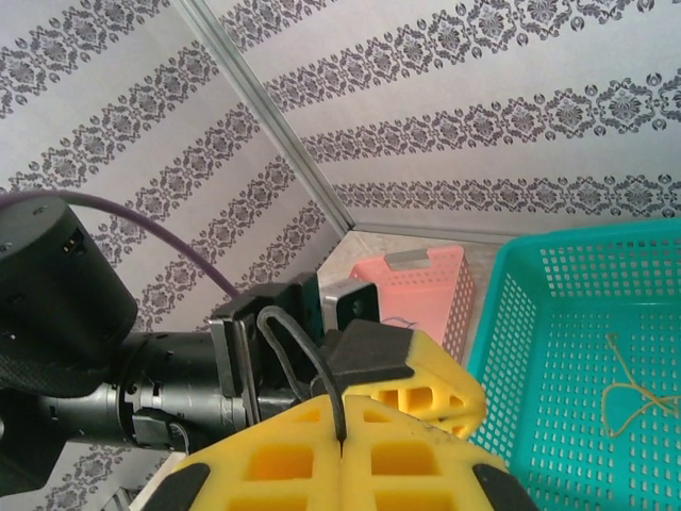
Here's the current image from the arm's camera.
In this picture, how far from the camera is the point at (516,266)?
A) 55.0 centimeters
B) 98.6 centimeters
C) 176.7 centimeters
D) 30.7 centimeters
A)
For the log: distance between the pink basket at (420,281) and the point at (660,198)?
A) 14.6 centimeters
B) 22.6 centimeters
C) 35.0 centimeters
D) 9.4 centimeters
C)
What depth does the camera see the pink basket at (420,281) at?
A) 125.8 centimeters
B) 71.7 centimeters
B)
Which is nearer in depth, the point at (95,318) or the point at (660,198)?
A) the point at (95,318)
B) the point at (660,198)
A)
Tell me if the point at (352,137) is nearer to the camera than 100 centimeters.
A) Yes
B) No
A)
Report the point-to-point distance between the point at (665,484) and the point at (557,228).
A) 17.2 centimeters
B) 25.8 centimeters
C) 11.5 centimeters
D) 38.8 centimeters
D)
